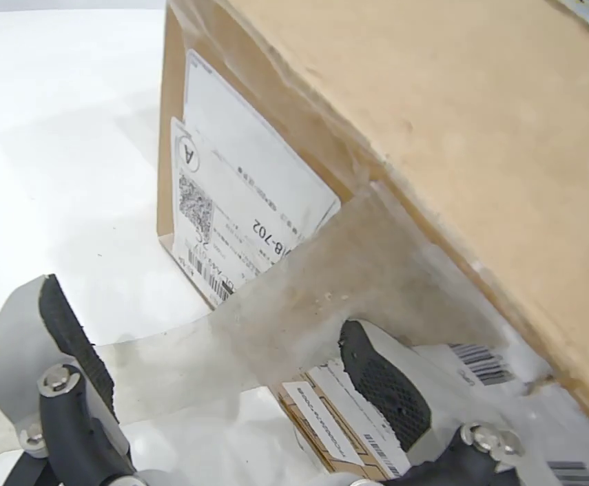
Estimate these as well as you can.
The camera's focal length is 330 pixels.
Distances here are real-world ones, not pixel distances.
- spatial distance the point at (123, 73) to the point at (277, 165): 28 cm
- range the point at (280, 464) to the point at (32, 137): 29 cm
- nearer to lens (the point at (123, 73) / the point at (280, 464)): The point at (280, 464)
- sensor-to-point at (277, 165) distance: 11 cm
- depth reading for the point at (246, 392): 19 cm
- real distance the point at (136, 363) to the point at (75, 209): 12 cm
